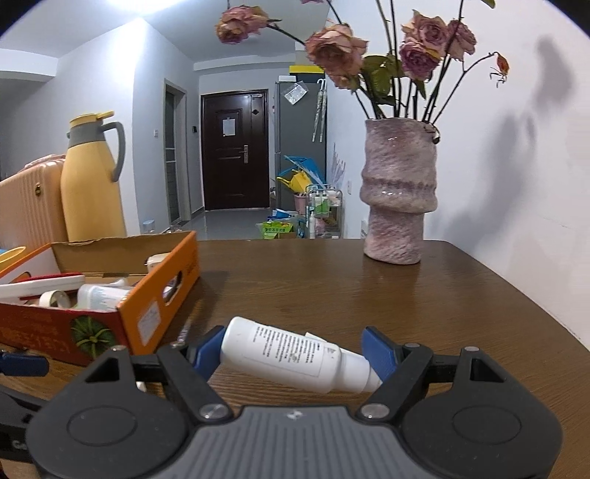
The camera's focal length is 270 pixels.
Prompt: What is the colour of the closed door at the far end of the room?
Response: Dark brown

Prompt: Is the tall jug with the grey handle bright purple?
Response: No, the jug is yellow.

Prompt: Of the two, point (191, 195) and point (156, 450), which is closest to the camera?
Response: point (156, 450)

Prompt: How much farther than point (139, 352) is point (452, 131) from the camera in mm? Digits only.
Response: 311

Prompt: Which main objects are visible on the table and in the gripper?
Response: A vase of flowers, a jug, a suitcase, an open box and a bottle

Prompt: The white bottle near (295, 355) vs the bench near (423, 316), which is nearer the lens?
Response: white bottle

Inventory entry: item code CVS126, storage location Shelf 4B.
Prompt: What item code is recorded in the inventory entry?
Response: The recorded item code is CVS126.

